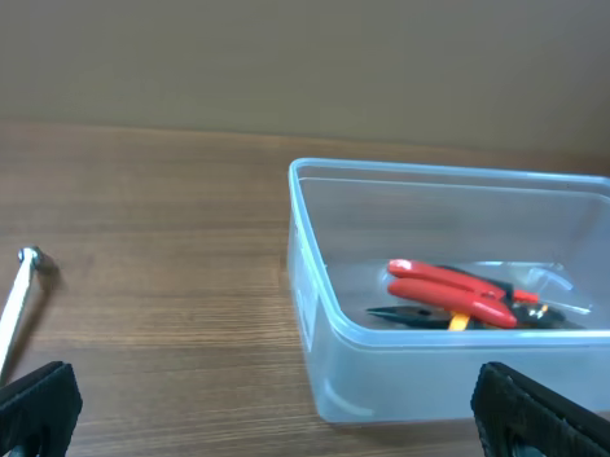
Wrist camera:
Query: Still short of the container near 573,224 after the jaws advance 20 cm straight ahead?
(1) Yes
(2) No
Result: 1
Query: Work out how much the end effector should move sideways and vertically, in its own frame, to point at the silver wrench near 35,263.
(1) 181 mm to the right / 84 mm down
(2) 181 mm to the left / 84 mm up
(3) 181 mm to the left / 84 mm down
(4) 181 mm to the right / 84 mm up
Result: 3
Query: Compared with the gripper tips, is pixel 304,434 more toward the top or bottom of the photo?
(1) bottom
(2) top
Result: 1
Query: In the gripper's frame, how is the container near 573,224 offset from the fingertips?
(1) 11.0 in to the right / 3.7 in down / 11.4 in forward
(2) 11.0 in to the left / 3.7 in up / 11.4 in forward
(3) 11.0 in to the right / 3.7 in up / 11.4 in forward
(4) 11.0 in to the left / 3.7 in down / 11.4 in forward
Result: 1
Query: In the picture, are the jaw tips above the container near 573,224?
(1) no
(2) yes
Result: 1
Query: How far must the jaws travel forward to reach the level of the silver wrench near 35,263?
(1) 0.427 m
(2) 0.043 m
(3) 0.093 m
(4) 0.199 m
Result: 4
